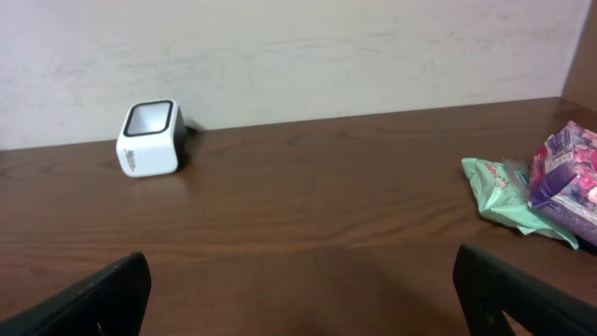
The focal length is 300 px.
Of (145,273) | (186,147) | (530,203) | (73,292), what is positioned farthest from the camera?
(186,147)

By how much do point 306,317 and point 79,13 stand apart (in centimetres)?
57.7

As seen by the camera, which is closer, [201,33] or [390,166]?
[390,166]

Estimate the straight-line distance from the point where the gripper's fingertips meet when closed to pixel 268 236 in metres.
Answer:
0.254

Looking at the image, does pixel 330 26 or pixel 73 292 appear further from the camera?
pixel 330 26

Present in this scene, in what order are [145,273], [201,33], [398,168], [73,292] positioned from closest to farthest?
[73,292] → [145,273] → [398,168] → [201,33]

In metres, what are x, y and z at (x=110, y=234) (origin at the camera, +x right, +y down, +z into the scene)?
(-0.227, 0.083, 0.369)

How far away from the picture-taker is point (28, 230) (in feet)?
1.282

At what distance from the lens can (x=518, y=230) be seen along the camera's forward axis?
31.6 cm

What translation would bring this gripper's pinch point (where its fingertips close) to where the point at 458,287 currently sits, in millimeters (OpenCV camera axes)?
(51, 3, -1)

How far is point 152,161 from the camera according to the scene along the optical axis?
0.467 meters

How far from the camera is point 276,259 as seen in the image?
12.28 inches

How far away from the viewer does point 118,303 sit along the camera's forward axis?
79 mm

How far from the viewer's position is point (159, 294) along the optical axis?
0.947ft

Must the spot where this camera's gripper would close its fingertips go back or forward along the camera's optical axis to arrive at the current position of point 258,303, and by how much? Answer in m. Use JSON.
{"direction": "forward", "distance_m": 0.177}

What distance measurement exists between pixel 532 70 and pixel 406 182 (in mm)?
404

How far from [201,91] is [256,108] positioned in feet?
0.349

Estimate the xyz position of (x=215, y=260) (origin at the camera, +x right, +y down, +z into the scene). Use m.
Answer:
(-0.085, 0.099, 0.318)

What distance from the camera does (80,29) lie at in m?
0.504

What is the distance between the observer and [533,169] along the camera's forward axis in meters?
0.336

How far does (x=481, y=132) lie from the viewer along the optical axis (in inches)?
19.97

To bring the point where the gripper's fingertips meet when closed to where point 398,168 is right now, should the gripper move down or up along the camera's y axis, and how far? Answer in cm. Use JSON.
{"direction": "up", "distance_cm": 3.2}

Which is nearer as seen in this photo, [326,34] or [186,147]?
[326,34]

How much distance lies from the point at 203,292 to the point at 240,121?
1.240 ft

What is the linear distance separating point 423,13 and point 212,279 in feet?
1.727

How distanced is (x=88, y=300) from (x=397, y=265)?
0.276 meters

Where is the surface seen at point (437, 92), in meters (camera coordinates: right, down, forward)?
(0.277, -0.144, 0.588)
